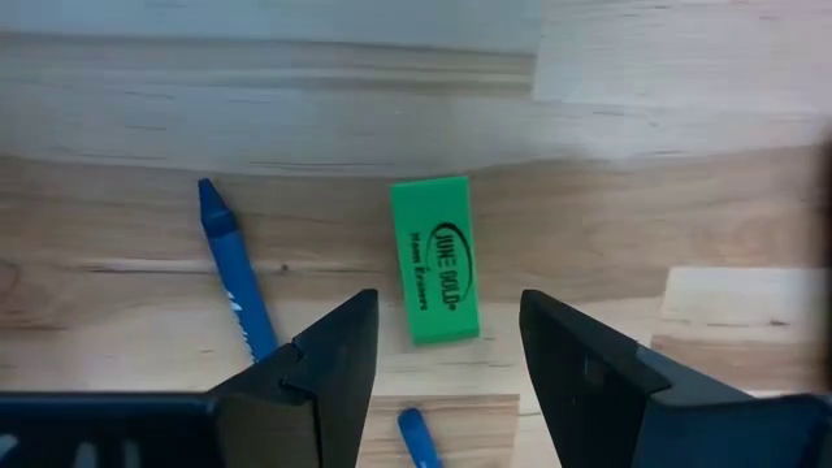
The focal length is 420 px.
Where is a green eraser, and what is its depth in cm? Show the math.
Location: (432, 202)
Edge pixels: (400, 264), (474, 257)
Size in the image = sqrt((474 - 400)^2 + (264 - 257)^2) = 74 px
True size ≈ 1.9 cm
Depth = focal length * true size / size in the image = 420 * 1.9 / 74 = 10.8 cm
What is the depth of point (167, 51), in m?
0.097
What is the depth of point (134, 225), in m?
0.109
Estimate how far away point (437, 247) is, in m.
0.109
